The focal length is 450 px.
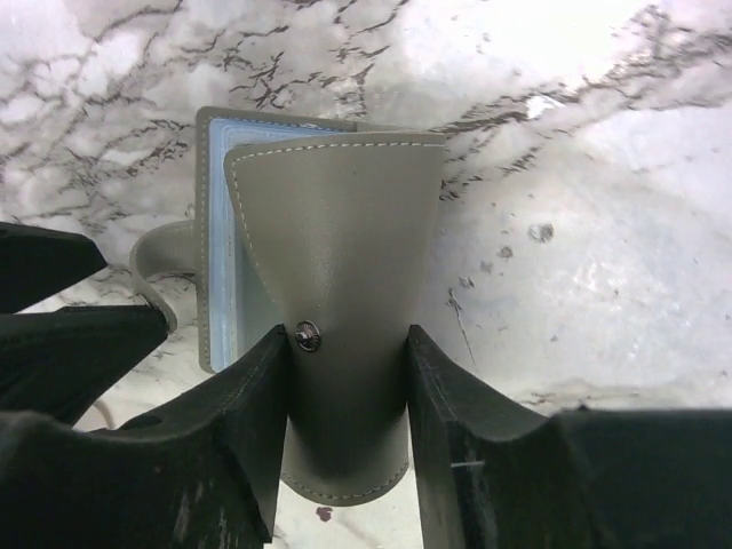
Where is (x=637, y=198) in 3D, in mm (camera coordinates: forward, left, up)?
(130, -79, 23)

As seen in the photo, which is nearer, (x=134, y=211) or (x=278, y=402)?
(x=278, y=402)

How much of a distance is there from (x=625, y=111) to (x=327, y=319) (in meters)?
0.101

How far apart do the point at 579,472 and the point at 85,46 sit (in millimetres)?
198

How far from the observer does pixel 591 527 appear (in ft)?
0.094

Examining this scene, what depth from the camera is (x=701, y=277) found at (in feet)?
0.435

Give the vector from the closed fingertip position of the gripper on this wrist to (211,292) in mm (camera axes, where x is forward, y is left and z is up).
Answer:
(10, 50, 14)

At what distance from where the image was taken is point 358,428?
126 mm

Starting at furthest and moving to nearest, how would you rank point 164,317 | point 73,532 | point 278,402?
point 164,317 > point 278,402 > point 73,532

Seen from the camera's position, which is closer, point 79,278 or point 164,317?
point 164,317

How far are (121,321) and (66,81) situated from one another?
10.0 centimetres

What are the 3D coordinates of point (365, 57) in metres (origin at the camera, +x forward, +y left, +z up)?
(0.137, 0.001, 0.067)

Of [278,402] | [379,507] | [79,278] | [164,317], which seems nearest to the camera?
[278,402]

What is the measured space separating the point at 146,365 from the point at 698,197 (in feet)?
0.715

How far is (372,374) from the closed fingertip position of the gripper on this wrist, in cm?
2.9

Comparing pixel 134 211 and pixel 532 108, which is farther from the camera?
pixel 134 211

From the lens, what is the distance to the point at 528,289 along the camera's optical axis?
147 millimetres

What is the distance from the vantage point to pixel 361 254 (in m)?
0.115

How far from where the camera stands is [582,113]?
12.7 cm

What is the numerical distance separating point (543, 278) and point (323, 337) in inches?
2.95

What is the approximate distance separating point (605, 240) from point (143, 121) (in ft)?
0.537

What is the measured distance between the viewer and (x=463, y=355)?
16.0cm

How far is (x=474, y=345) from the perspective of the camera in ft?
0.519

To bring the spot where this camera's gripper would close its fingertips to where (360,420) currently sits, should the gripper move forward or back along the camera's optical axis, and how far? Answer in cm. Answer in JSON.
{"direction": "back", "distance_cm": 2.4}

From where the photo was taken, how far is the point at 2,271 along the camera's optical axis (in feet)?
0.481

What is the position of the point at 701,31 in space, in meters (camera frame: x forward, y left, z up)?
(0.114, -0.085, 0.063)

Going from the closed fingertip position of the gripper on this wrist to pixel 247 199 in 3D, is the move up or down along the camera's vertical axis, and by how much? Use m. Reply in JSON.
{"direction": "up", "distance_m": 0.041}
